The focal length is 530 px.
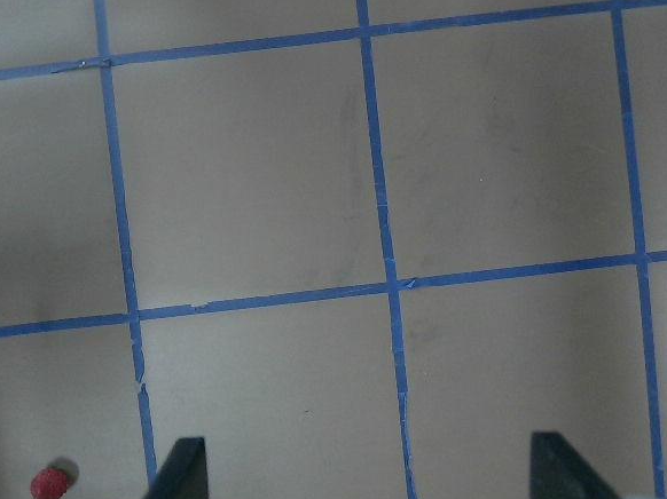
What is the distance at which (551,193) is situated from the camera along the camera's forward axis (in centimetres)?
50.2

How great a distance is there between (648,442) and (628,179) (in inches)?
9.93

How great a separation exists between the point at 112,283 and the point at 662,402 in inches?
20.94

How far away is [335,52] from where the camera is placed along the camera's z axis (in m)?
0.49

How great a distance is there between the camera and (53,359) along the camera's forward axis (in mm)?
490

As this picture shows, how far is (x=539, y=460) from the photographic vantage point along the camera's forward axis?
0.460ft

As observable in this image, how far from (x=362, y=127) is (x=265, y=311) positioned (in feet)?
0.64

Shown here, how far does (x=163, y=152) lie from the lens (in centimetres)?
49.1

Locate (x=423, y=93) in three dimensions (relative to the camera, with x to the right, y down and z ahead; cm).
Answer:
(8.3, -14.5, 49.7)

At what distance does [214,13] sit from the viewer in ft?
1.61

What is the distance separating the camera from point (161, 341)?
0.49 m

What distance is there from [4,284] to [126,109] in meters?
0.20

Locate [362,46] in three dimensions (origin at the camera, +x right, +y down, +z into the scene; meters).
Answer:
(0.027, -0.188, 0.495)

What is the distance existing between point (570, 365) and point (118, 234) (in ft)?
1.45

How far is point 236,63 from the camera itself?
49.1 cm

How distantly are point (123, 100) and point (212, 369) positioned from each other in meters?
0.26

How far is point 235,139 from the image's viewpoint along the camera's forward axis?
0.49 m

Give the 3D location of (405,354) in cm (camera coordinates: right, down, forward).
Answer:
(6.7, 9.9, 50.1)
